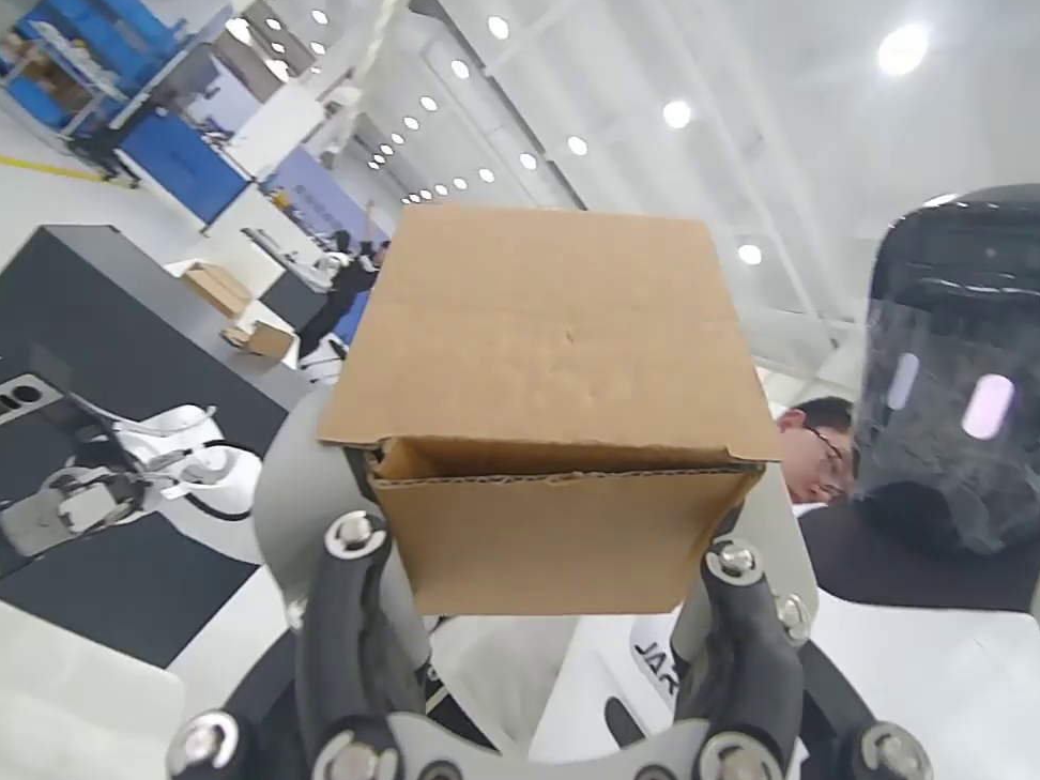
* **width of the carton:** 8.4 centimetres
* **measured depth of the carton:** 10.2 centimetres
